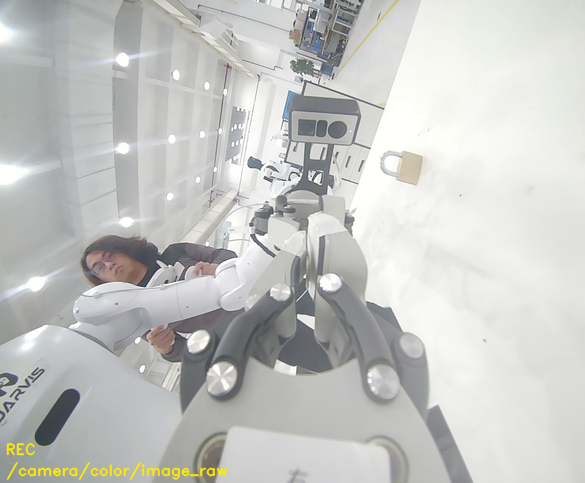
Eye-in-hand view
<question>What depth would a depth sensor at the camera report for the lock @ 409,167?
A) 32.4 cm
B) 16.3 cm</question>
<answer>A</answer>
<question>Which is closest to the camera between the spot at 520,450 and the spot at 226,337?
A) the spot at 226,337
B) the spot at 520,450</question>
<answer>A</answer>
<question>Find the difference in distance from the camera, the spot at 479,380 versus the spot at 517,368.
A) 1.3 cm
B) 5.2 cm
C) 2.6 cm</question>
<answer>C</answer>
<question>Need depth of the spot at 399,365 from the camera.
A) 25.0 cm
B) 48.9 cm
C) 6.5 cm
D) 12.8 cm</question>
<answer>C</answer>
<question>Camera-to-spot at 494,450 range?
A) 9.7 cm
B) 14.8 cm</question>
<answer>B</answer>
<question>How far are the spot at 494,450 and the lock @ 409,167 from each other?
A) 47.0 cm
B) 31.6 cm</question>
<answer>B</answer>
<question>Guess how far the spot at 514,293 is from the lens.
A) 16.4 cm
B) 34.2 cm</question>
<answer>A</answer>
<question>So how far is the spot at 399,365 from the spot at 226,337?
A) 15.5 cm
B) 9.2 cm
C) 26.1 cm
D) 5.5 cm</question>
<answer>D</answer>
